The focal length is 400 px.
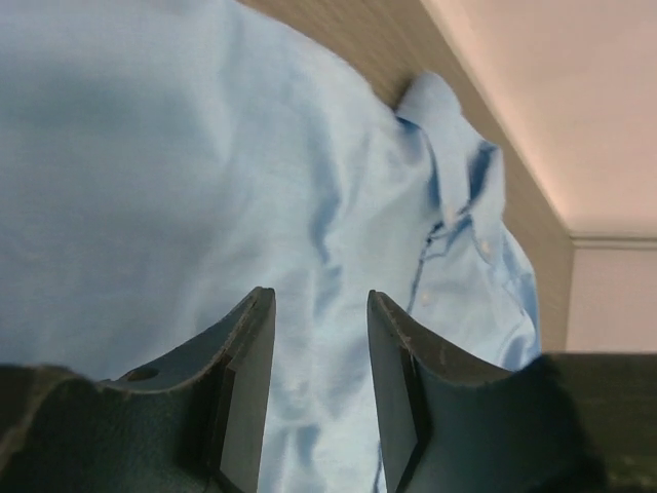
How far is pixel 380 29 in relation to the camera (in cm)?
26.1

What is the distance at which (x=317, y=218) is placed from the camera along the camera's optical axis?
205 mm

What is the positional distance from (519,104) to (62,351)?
48.7cm

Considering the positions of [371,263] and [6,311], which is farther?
[371,263]

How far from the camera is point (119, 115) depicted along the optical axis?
0.128 meters

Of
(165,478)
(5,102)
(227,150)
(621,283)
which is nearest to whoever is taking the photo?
(165,478)

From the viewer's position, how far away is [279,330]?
0.190m

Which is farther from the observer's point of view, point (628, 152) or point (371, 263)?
point (628, 152)

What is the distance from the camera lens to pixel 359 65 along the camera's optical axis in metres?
0.244

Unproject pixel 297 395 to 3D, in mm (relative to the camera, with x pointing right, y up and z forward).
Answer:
(-16, -72, 198)

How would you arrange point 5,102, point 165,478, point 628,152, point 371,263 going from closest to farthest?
point 165,478 < point 5,102 < point 371,263 < point 628,152

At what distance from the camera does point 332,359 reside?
0.220 meters

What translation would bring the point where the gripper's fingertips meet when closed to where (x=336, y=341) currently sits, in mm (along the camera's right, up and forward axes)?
(7, -33, 73)

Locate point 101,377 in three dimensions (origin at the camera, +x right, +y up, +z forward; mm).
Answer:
(-75, -42, 132)

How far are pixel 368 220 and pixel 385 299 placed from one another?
113mm

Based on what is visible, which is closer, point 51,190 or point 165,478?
point 165,478

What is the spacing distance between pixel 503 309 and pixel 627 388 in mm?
424

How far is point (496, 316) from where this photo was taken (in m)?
0.412

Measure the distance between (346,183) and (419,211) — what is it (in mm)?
81

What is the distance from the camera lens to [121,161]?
0.132 m

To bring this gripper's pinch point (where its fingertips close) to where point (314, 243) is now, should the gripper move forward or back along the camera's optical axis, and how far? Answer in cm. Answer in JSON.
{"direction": "forward", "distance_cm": 5.7}

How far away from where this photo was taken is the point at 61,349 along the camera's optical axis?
123mm

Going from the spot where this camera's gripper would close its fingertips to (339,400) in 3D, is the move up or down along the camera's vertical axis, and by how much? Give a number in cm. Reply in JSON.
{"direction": "down", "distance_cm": 6.7}

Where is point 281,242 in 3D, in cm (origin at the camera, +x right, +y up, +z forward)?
(-2.2, 0.3, 18.9)

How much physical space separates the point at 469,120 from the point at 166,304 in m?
0.331

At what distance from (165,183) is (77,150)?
0.030 meters

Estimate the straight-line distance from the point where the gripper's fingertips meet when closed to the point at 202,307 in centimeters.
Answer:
4.8
